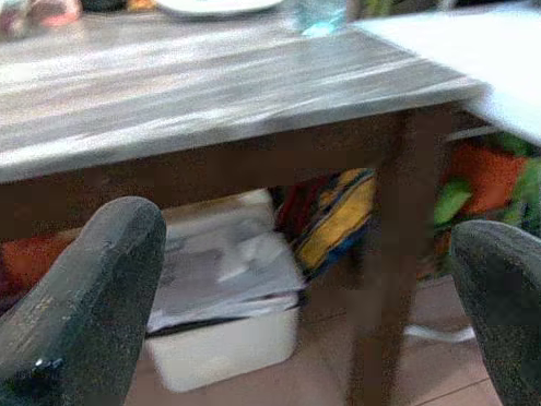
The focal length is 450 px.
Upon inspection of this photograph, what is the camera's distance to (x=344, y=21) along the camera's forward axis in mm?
653

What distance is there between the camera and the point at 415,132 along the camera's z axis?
0.475 meters

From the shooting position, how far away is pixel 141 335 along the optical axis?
0.090 m

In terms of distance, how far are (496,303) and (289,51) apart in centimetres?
50.3

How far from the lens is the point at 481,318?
0.089 m

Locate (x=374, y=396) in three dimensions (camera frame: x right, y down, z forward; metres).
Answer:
(0.191, 0.356, 0.811)

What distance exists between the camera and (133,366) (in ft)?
0.279

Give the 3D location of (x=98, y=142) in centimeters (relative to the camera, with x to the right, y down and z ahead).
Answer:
(-13.7, -4.9, 36.1)

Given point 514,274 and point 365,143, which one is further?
point 365,143

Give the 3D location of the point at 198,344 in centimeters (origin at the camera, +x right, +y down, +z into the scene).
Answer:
(-13.9, 27.4, 86.7)

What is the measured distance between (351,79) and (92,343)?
1.406 ft

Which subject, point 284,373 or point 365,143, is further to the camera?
point 284,373

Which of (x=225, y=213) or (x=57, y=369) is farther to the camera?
(x=225, y=213)

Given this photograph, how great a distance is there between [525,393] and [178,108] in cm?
37.5

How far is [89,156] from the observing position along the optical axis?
352 millimetres

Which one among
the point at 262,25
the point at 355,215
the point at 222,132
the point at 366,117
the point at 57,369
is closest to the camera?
the point at 57,369

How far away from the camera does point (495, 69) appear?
1.496ft

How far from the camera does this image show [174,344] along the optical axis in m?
0.849

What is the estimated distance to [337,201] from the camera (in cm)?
88.0

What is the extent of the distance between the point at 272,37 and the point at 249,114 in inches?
10.36

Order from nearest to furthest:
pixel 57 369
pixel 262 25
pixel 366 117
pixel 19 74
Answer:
pixel 57 369, pixel 366 117, pixel 19 74, pixel 262 25

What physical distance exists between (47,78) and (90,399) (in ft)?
1.719

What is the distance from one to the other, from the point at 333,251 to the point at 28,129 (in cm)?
72.1
